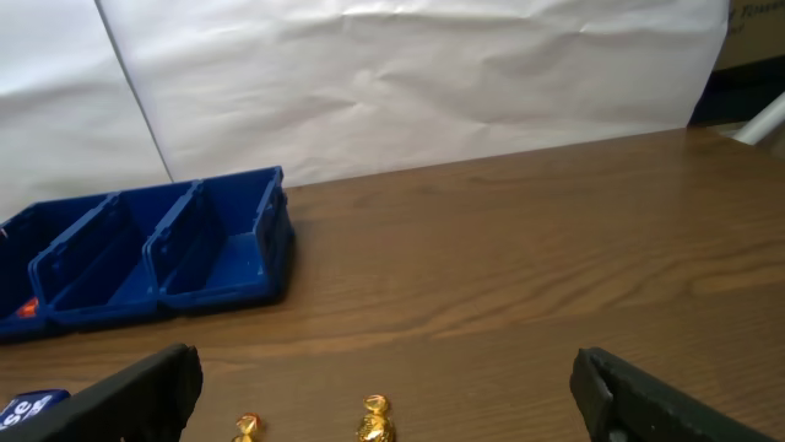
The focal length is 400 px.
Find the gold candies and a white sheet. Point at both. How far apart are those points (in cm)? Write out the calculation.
Gold candies: at (373, 421), depth ≈ 25.9 cm
White sheet: at (405, 74), depth ≈ 54.5 cm
Gap across the image ≈ 33.3 cm
Depth gap = 54.5 − 25.9 = 28.6 cm
Distance = √(gap across the image² + depth gap²) = √(33.3² + 28.6²) = 43.9 cm
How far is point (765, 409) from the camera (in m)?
0.24
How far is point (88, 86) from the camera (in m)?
0.52
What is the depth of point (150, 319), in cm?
38.4
